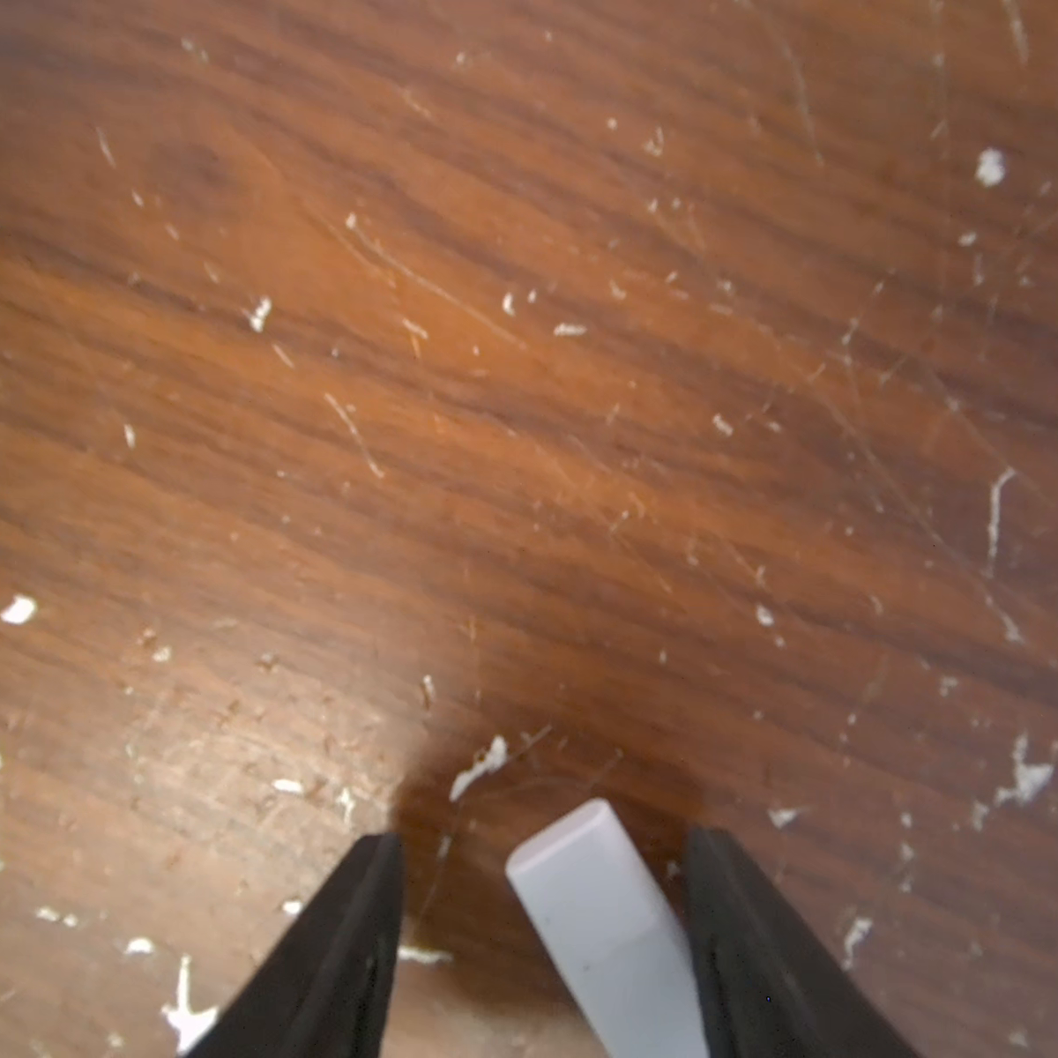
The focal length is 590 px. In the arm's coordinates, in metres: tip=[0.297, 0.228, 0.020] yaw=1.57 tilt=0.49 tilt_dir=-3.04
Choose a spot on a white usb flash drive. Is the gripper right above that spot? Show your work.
White usb flash drive: at (608, 927)
Going straight down, the gripper lands at: (541, 875)
Error right in the picture ≈ 0.010 m
Error up in the picture ≈ -0.007 m
Picture right, in the arm's axes = (cos(yaw), sin(yaw)) = (cos(1.57), sin(1.57)) = (0.001, 1.000)
Picture up, in the arm's axes = (-sin(yaw), cos(yaw)) = (-1.000, 0.001)
Move = error right × picture right + error up × picture up = 0.010 × (0.001, 1.000) + (-0.007) × (-1.000, 0.001) = (0.007, 0.010) m
New position = tip + move = (0.297, 0.228) + (0.007, 0.010) = (0.304, 0.238) m
Distance to move = √(0.007² + 0.010²) = 0.012 m
Lined up (within 0.02 m)? 0.012 < 0.02, so yes
